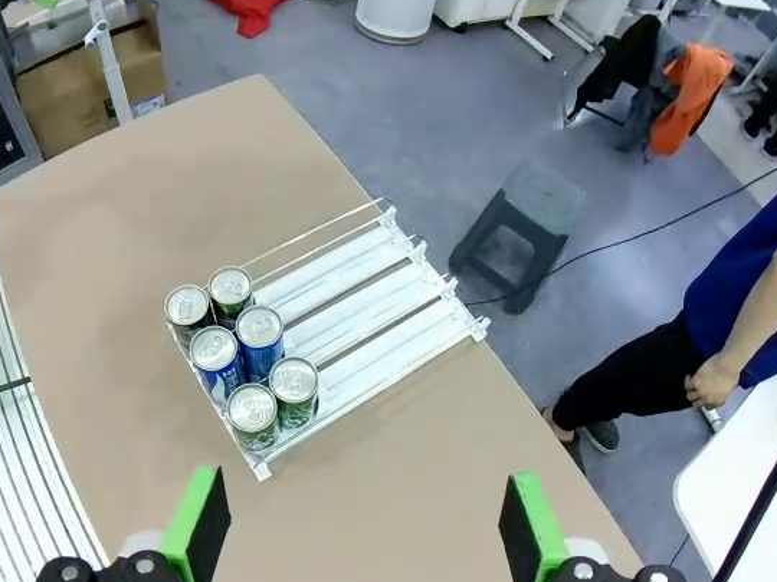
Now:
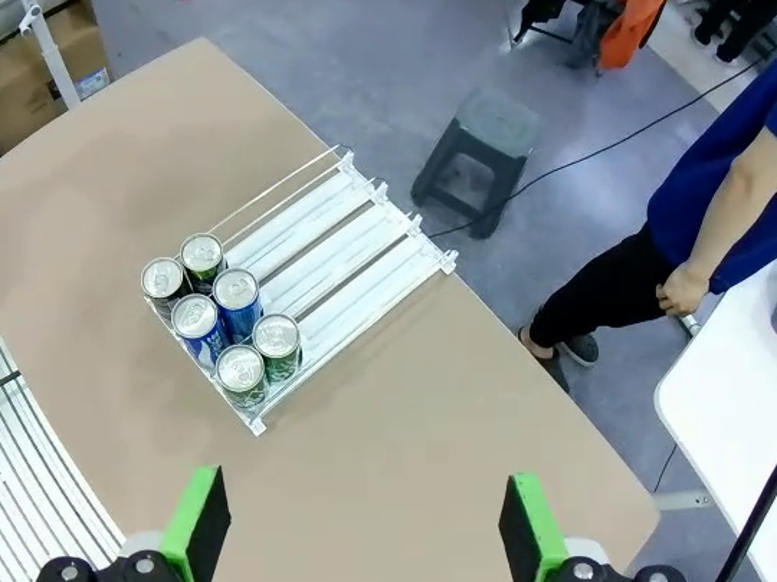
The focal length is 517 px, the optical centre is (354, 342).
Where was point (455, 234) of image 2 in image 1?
[488, 306]
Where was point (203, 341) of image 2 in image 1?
[219, 375]
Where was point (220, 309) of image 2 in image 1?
[241, 345]
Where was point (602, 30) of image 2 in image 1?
[654, 115]
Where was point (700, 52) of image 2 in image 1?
[747, 144]
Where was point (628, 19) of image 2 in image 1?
[680, 105]
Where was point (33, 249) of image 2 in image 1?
[64, 257]
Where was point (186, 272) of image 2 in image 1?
[212, 303]
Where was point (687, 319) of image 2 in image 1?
[710, 414]
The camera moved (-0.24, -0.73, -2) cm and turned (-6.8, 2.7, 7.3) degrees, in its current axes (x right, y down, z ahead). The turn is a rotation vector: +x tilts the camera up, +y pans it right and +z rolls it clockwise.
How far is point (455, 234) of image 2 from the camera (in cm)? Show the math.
In image 1: (488, 306)
Lens distortion: small
Without the rotation = (488, 306) rotated by (6.8, -2.7, -7.3) degrees = (455, 229)
Shift in y = 229 - 234 = -5 px, too small to triangulate
Estimated depth ≈ 182.4 cm
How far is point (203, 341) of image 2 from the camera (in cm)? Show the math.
In image 1: (219, 375)
Lens distortion: small
Without the rotation = (219, 375) rotated by (6.8, -2.7, -7.3) degrees = (194, 332)
Shift in x = 194 - 203 = -9 px, too small to triangulate
Estimated depth ≈ 55.4 cm
